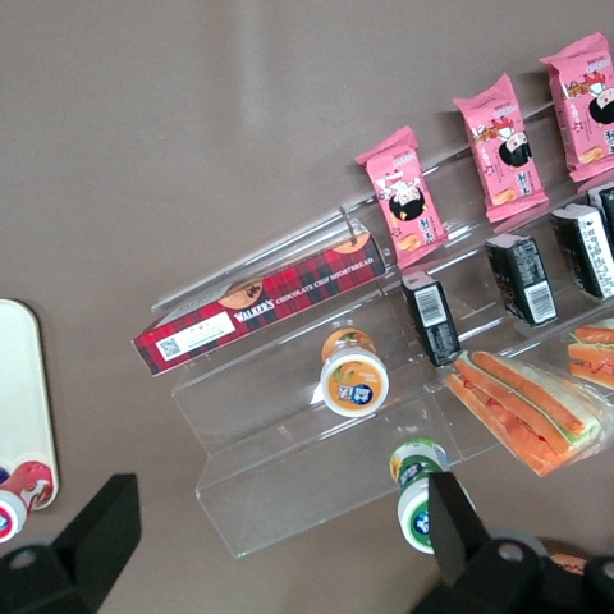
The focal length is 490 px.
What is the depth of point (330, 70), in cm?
50.5
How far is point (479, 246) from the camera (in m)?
0.520
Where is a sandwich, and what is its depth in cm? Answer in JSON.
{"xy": [550, 421], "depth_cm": 32.3}
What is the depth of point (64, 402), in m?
0.587
